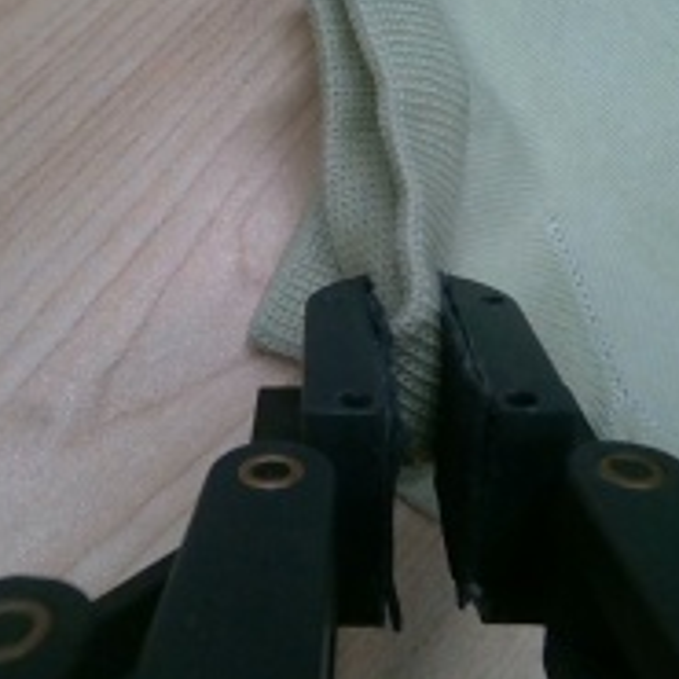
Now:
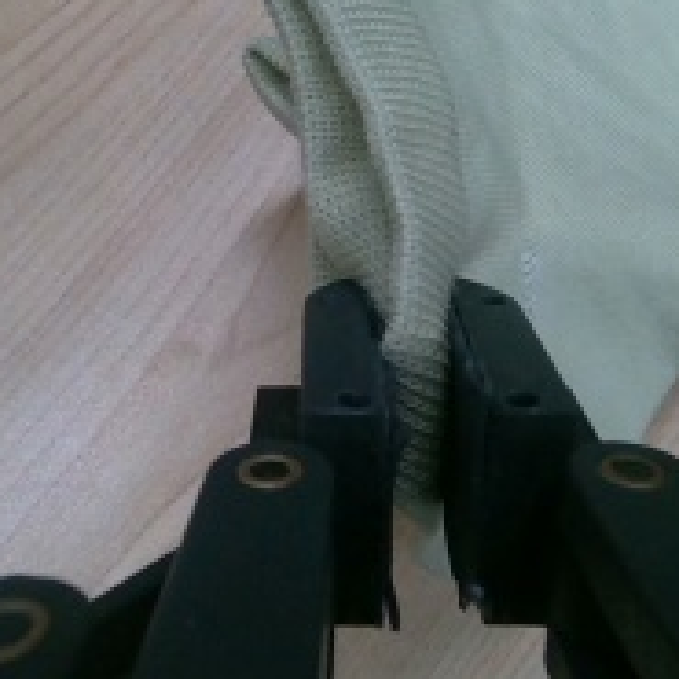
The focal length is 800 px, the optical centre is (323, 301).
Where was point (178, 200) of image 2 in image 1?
[46, 204]
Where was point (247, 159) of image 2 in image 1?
[149, 157]
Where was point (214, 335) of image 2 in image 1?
[76, 397]
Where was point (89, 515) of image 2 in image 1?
out of view
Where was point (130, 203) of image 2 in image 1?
out of view
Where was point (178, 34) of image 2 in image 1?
out of view
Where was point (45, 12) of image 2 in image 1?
out of view
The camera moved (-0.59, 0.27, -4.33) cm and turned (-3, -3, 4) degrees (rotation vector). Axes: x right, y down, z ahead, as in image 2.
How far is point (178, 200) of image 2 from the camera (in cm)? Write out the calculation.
Same point in image 1: (46, 204)
Lens distortion: small
With the camera's turn undone = (46, 204) rotated by (3, 3, -4) degrees = (83, 181)
Parallax in x = 83 - 178 = -95 px
Pixels from centre = 83 - 323 = -240 px
Depth = (focal length · move right - pixels from centre · move ahead) / parallax = (800 · (-0.59) - (-240) · (-4.33)) / (-95) = (-472 - 1039.2) / (-95) = -1511.2 / (-95) = 15.9 cm
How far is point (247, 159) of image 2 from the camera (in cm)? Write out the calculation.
Same point in image 1: (149, 157)
Lens distortion: small
With the camera's turn undone = (149, 157) rotated by (3, 3, -4) degrees = (180, 126)
Parallax in x = 180 - 247 = -67 px
Pixels from centre = 180 - 323 = -143 px
Depth = (focal length · move right - pixels from centre · move ahead) / parallax = (800 · (-0.59) - (-143) · (-4.33)) / (-67) = (-472 - 619.19) / (-67) = -1091.19 / (-67) = 16.3 cm
